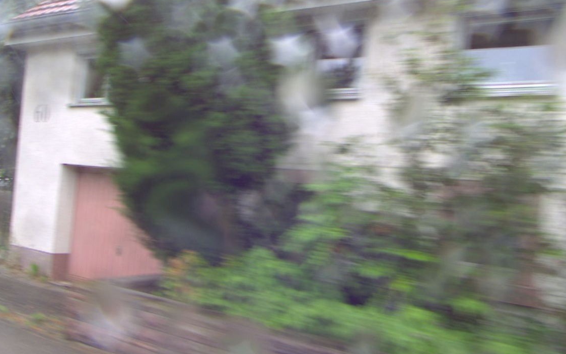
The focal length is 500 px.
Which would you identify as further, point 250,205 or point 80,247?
point 80,247

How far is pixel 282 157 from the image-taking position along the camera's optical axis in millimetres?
4660

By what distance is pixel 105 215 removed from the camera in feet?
26.7

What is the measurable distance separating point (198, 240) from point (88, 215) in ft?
13.5

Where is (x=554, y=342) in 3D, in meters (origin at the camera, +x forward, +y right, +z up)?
(3.90, 2.12, -1.24)

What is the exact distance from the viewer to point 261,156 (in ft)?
15.7

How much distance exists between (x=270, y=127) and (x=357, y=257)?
4.57ft

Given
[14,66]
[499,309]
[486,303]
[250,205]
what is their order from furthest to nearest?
[14,66] → [250,205] → [499,309] → [486,303]

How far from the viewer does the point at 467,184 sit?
13.4 ft

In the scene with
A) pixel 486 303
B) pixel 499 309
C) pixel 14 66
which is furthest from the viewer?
pixel 14 66

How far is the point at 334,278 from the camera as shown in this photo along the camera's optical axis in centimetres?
414

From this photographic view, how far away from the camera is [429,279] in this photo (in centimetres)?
448

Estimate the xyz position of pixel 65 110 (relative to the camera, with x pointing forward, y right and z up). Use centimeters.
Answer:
(844, -368, 107)

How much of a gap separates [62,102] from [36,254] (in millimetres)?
2544

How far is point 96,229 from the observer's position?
8.20 meters

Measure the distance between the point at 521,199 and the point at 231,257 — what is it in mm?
2652

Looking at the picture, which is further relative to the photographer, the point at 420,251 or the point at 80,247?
the point at 80,247

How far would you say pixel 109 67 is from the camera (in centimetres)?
467

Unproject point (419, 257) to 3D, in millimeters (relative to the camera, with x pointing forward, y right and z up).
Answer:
(3805, 1034, -593)

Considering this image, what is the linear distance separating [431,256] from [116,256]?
5.32 meters

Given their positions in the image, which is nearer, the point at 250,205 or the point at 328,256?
the point at 328,256

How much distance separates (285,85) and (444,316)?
2375mm

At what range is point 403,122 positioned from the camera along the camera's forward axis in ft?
14.9
